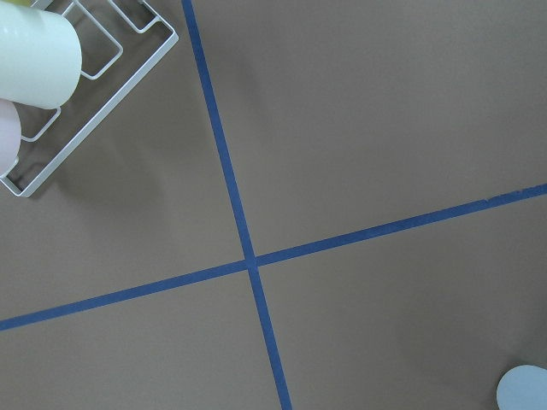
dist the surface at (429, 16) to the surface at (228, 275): 32 centimetres.
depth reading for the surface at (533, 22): 39 centimetres.
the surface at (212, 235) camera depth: 39 centimetres.
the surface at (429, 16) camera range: 39 centimetres.
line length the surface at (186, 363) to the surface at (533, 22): 48 centimetres.
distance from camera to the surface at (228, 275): 39 centimetres.
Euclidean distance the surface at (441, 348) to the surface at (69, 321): 36 centimetres.
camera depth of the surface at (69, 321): 40 centimetres.
